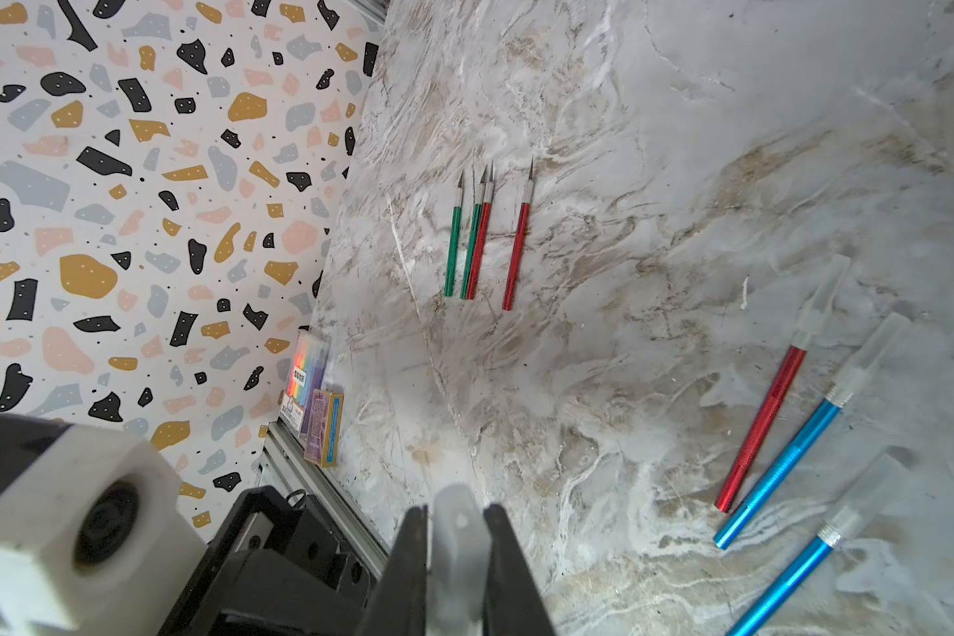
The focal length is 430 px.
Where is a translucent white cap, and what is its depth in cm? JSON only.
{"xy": [811, 320], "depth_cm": 22.4}
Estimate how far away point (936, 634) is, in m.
0.182
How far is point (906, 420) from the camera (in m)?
0.200
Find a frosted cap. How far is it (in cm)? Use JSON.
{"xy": [880, 482], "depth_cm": 19.5}
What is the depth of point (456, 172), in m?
0.502
